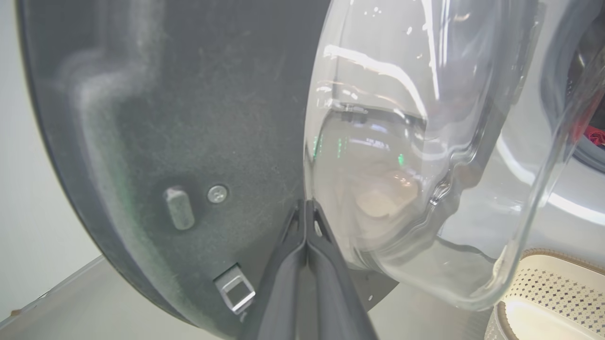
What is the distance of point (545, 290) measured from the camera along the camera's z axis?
413mm

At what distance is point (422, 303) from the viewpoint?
0.48m

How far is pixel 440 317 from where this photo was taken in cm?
45.7

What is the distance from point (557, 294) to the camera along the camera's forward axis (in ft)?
1.32

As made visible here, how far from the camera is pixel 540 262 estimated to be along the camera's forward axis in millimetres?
411
